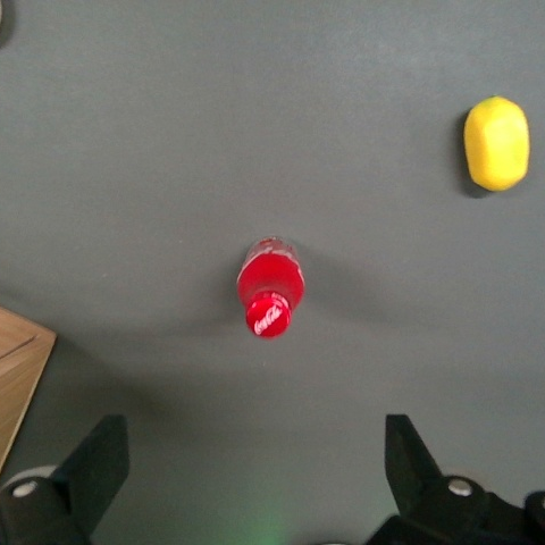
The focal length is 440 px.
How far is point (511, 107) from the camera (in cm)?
38.0
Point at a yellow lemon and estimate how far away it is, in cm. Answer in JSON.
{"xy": [497, 142], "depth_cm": 38.0}
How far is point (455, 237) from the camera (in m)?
0.45
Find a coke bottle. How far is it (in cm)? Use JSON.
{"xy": [270, 287], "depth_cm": 29.5}
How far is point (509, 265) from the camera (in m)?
0.45
